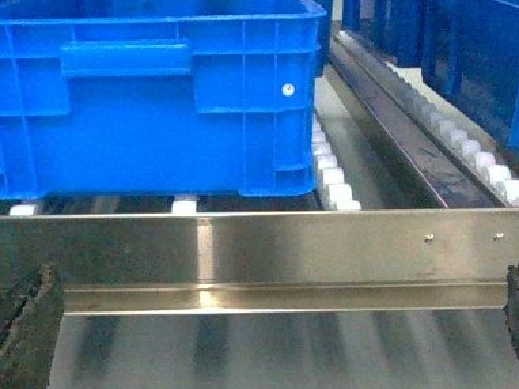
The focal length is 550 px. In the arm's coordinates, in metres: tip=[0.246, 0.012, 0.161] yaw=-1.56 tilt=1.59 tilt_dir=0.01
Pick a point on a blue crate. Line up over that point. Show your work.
Blue crate: at (155, 85)
Where the gripper would land: below the picture
Gap right in the picture ≈ -0.073 m
Gap up in the picture ≈ 0.342 m
Picture right, in the arm's axes = (cos(yaw), sin(yaw)) = (cos(-1.56), sin(-1.56)) = (0.011, -1.000)
Picture up, in the arm's axes = (-sin(yaw), cos(yaw)) = (1.000, 0.011)
Move = gap right · picture right + gap up · picture up = -0.073 · (0.011, -1.000) + 0.342 · (1.000, 0.011) = (0.341, 0.077) m
Target = tip + move = (0.246, 0.012) + (0.341, 0.077) = (0.587, 0.089) m
Length of the move = √(0.341² + 0.077²) = 0.350 m
Lined up already (within 0.02 m)? 0.350 ≥ 0.02, so no
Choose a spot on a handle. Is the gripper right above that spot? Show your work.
Handle: at (83, 57)
Where the gripper would land: below the picture
Gap right in the picture ≈ -0.126 m
Gap up in the picture ≈ 0.331 m
Picture right, in the arm's axes = (cos(yaw), sin(yaw)) = (cos(-1.56), sin(-1.56)) = (0.011, -1.000)
Picture up, in the arm's axes = (-sin(yaw), cos(yaw)) = (1.000, 0.011)
Move = gap right · picture right + gap up · picture up = -0.126 · (0.011, -1.000) + 0.331 · (1.000, 0.011) = (0.330, 0.130) m
Target = tip + move = (0.246, 0.012) + (0.330, 0.130) = (0.576, 0.142) m
Length of the move = √(0.330² + 0.130²) = 0.355 m
Lined up (within 0.02 m)? 0.355 ≥ 0.02, so no
